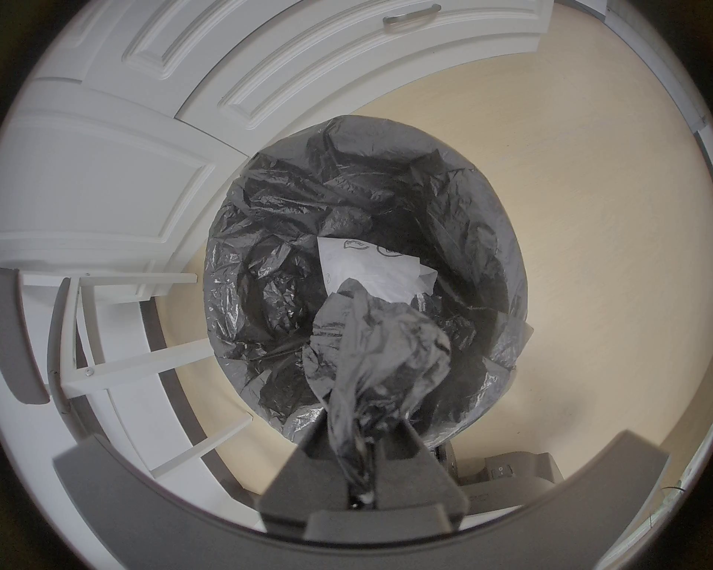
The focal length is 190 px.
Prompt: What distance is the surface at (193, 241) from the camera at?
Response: 0.472 meters

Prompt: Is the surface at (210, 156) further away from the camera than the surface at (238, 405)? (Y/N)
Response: N

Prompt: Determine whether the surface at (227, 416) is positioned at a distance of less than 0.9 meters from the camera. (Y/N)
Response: Y

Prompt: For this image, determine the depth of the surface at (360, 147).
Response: 0.101 meters

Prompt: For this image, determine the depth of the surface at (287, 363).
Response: 0.162 meters

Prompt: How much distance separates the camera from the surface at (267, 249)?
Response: 0.167 meters

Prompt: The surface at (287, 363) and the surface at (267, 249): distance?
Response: 0.106 meters

